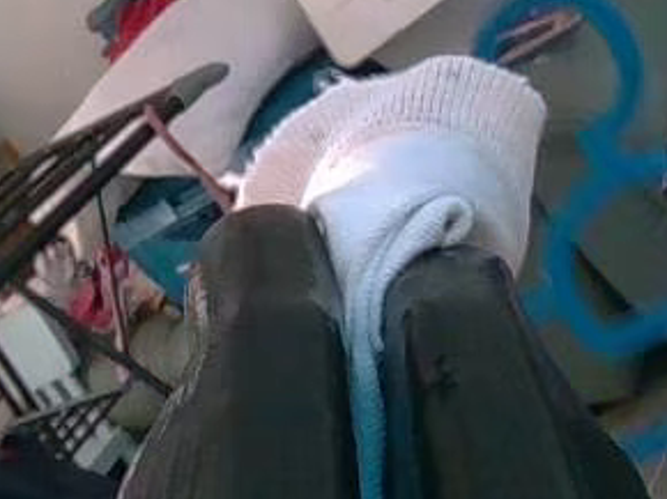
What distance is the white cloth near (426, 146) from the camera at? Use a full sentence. From the lens, the white cloth near (426, 146) is about 9.7 centimetres away.
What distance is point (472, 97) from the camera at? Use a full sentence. From the lens, point (472, 97) is about 10.6 centimetres away.
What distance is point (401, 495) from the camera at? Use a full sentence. From the lens, point (401, 495) is about 6.9 centimetres away.
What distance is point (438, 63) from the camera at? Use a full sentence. From the lens, point (438, 63) is about 11.2 centimetres away.
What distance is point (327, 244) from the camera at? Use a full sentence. From the lens, point (327, 244) is about 8.9 centimetres away.
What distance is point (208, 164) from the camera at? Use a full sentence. From the lens, point (208, 164) is about 130.6 centimetres away.
